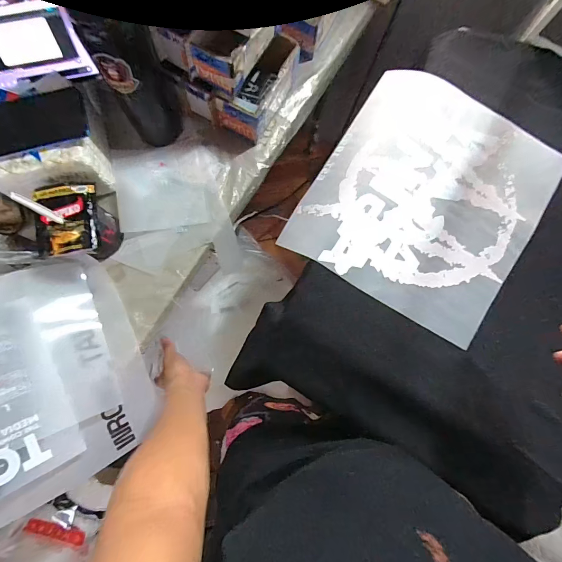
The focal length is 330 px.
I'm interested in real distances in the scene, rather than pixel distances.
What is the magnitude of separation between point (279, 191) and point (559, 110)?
0.939 metres

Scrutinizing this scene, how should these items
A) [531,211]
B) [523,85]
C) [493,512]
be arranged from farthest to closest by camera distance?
[523,85] > [531,211] > [493,512]

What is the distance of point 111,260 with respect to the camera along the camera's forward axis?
1.869ft

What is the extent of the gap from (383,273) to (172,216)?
1.191 feet

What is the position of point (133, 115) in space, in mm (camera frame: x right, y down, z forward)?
(-233, -262, 526)

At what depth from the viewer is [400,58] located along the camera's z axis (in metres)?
0.849

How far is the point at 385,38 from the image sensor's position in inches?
32.80

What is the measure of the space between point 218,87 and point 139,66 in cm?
11.6

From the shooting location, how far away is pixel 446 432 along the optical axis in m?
0.405

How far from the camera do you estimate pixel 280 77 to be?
0.552 meters

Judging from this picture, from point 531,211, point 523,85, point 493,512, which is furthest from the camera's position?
point 523,85

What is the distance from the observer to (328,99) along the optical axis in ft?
3.955

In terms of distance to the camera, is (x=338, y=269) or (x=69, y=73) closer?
(x=338, y=269)

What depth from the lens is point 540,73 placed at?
0.528 meters

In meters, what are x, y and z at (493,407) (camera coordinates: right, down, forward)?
(0.263, 0.156, 0.411)

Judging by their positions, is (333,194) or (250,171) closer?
(333,194)

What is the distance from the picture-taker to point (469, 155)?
18.59 inches

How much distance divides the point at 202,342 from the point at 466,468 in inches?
23.22

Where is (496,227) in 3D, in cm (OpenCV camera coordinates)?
(29.5, -7.4, 45.6)

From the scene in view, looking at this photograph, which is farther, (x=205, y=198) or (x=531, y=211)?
(x=205, y=198)

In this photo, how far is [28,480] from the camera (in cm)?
42.1

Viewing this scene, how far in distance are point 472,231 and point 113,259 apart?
1.847 ft

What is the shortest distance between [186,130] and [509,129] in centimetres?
53.5
